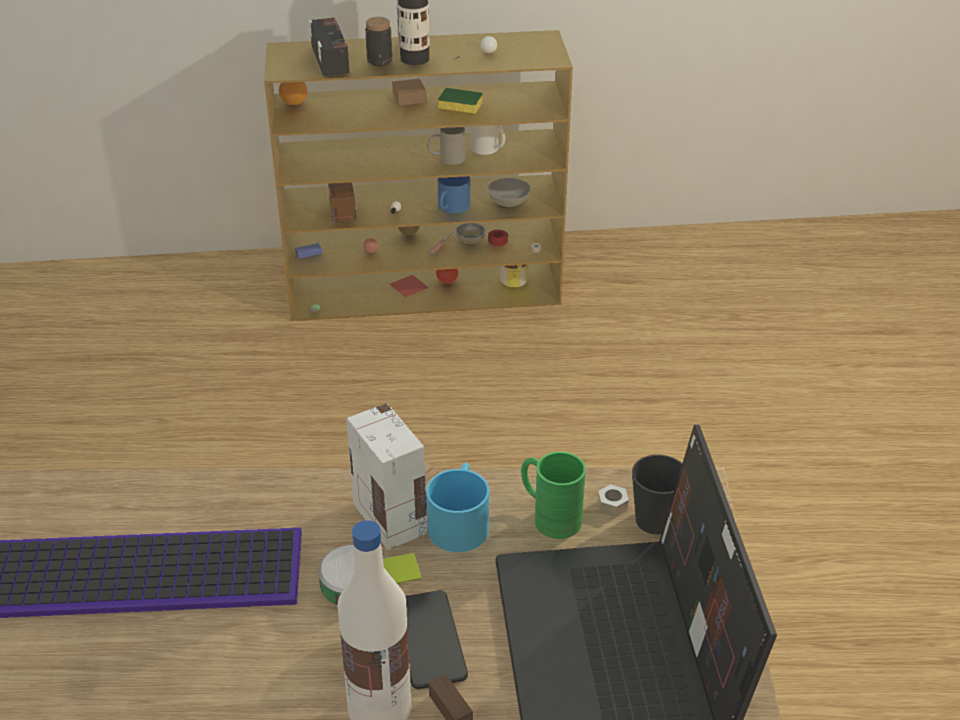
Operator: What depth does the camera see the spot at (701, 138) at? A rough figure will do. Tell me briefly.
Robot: I'd say 3.9 metres.
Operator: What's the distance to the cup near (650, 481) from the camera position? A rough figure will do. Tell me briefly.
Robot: Around 1.8 metres.
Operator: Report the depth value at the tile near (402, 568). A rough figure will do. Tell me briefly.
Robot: Approximately 1.7 metres.
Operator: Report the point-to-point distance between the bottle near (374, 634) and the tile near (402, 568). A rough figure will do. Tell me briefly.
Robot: Just about 0.3 metres.
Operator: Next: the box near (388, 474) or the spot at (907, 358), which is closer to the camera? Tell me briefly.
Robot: I'd say the box near (388, 474).
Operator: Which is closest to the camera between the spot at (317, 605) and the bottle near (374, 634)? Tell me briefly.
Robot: The bottle near (374, 634) is nearer.
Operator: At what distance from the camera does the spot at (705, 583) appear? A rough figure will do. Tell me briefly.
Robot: About 1.6 metres.
